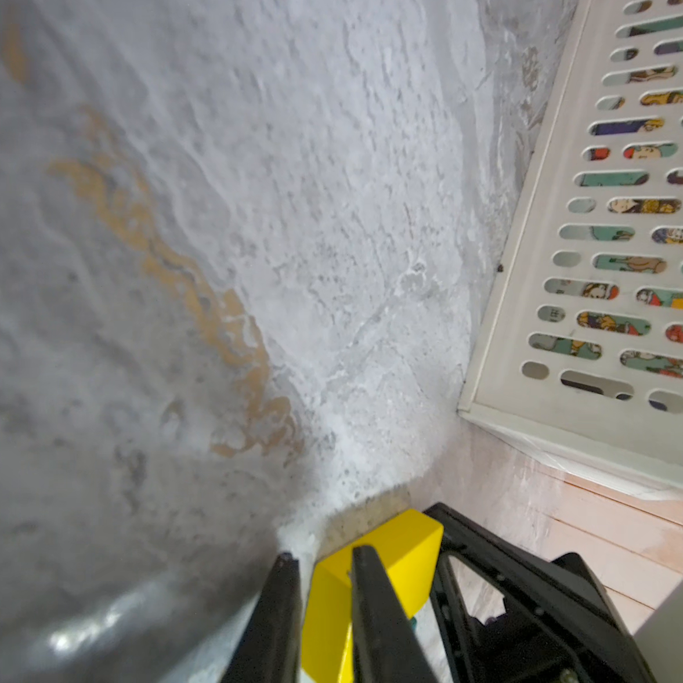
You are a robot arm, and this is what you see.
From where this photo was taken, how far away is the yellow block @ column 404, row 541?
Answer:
13.3 cm
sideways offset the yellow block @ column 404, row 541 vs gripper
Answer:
Right: 2.6 cm
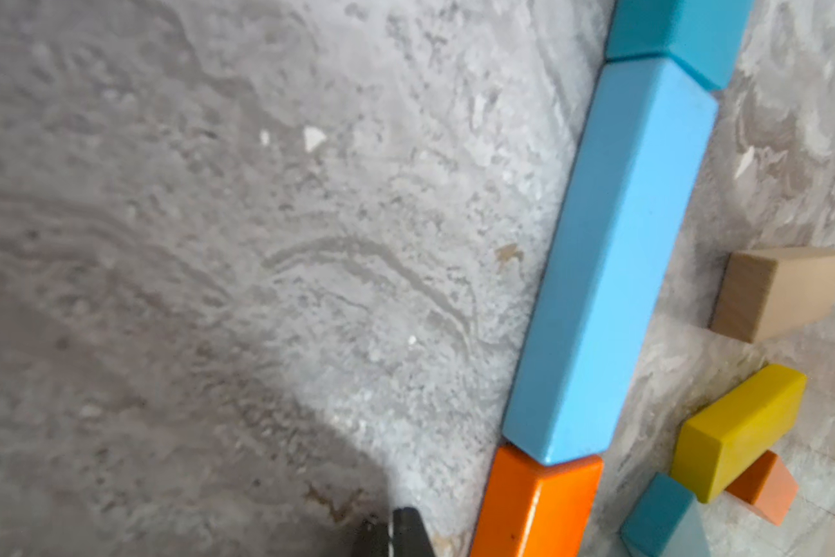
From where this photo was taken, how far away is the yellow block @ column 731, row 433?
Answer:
17.0 cm
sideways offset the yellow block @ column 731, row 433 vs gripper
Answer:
Right: 13.4 cm
